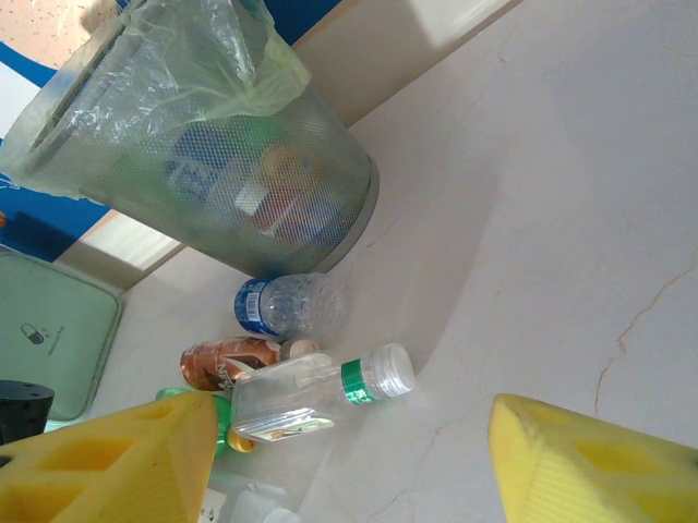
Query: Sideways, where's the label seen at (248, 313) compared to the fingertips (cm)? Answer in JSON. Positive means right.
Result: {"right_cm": -10.8}
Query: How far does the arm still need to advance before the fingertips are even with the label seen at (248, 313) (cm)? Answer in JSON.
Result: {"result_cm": 30.9}
